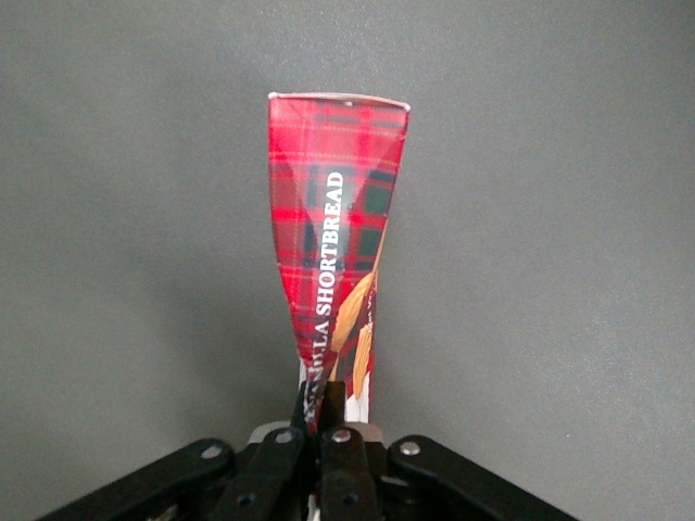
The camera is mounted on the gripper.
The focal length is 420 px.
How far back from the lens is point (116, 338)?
About 23.0 centimetres.
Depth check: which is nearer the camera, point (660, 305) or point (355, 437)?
Point (355, 437).
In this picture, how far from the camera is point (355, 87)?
About 21.5 centimetres.
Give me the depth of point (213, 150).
About 21.8 centimetres.
